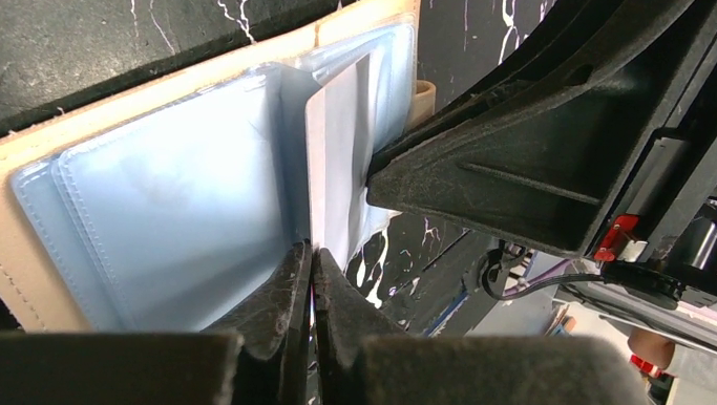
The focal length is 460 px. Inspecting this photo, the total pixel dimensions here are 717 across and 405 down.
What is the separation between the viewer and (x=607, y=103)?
15.2 cm

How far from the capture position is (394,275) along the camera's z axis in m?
0.26

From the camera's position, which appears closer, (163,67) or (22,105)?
(22,105)

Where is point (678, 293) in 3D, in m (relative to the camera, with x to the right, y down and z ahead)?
(0.251, 0.072, 0.378)

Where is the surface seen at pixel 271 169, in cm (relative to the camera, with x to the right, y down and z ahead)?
(-2.7, -1.0, 13.9)

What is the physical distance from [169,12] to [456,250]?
257 millimetres

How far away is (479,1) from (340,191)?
13.0cm

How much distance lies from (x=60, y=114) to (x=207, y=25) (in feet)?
0.14

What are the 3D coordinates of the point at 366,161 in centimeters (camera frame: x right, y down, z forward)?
(0.3, -1.6, 17.2)

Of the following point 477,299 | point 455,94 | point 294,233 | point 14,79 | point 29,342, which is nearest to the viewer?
point 29,342

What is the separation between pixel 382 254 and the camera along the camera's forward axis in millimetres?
237

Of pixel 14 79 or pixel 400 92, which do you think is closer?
pixel 14 79

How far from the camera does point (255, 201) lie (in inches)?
5.43

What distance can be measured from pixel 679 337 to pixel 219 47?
2.579 ft

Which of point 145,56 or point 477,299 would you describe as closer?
point 145,56

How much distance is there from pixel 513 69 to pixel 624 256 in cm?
7.8

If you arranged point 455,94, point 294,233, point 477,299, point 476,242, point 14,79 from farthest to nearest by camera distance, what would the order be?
point 477,299 → point 476,242 → point 455,94 → point 294,233 → point 14,79

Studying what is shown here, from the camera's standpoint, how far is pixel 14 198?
87 millimetres

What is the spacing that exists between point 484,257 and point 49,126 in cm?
34.2

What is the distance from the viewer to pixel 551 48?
0.17 metres

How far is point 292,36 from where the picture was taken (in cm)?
13.4

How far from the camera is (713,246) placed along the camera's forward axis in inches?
14.18

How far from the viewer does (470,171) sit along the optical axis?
168 mm
